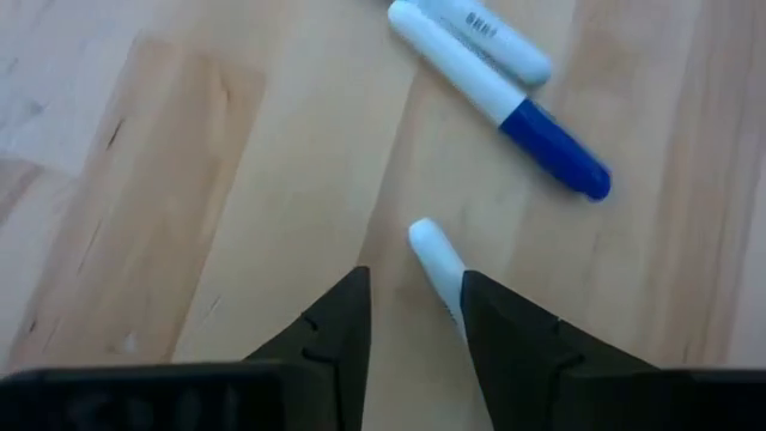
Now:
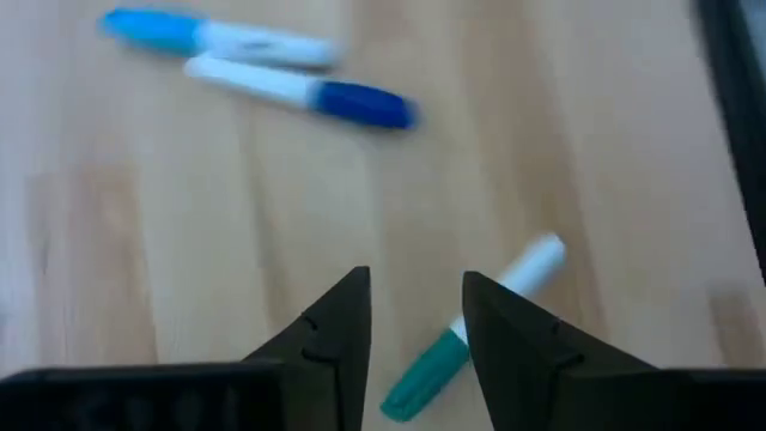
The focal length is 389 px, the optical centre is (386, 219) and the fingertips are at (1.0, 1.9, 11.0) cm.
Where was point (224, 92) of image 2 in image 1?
[412, 55]
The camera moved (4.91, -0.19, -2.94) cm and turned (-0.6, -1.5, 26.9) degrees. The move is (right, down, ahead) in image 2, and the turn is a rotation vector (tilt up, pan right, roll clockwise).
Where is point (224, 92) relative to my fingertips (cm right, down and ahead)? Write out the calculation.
Same point in image 1: (412, 55)
Lens distortion: small
Corrected for the turn = (412, 55) rotated by (0.6, 1.5, -26.9) degrees = (344, 54)
Shift in x = 344 - 224 = 120 px
Pixels from centre = 344 - 386 = -42 px
Depth = (focal length · move right - pixels from centre · move ahead) / shift = (389 · 4.91 - (-42) · (-2.94)) / 120 = (1909.99 - 123.48) / 120 = 1786.51 / 120 = 14.9 cm
Right of the camera = (x - centre x) · depth / focal length = (224 - 386) · 14.9 / 389 = -6.2 cm
Down from the camera = (y - centre y) · depth / focal length = (92 - 219) · 14.9 / 389 = -4.9 cm
From the fingertips = (right, down, depth) - fingertips = (-6.2, -4.9, 14.9) - (1.0, 1.9, 11.0) = (-7.2, -6.8, 3.9) cm
Between the fingers? no
